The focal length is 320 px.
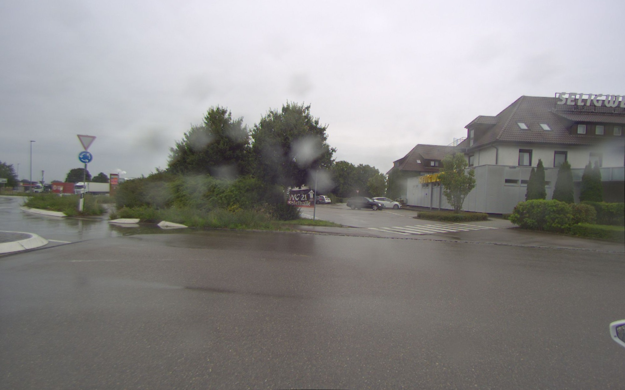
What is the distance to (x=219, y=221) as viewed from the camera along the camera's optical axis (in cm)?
1303

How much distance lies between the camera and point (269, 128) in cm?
1759

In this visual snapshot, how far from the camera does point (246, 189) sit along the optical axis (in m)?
19.1

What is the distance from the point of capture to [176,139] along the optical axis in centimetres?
2902

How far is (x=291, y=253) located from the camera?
16.9 metres

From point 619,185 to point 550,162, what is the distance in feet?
18.7

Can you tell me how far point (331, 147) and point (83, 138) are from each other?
1251 centimetres

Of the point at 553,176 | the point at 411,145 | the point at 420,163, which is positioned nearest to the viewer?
the point at 553,176

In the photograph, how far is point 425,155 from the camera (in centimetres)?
6073

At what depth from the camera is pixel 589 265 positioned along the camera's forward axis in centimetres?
727

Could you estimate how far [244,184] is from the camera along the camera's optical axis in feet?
63.0

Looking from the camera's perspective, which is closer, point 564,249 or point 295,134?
point 564,249

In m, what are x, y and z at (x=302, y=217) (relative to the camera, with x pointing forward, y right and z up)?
(17.32, -0.65, -1.04)

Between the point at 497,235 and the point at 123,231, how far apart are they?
15.6m

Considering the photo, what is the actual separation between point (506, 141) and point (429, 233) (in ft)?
72.3

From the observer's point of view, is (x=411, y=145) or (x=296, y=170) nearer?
(x=296, y=170)

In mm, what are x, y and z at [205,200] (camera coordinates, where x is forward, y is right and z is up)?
(17824, -6087, -154)

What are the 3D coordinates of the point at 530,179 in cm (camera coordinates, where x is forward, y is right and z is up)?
(2165, 1455, 117)

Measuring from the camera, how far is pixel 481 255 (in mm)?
7970

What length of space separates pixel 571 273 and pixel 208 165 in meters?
19.3

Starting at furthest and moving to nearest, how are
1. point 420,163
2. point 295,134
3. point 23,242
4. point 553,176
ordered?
1. point 420,163
2. point 553,176
3. point 295,134
4. point 23,242

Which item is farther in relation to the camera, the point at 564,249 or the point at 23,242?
the point at 564,249

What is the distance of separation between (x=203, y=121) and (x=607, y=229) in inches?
819
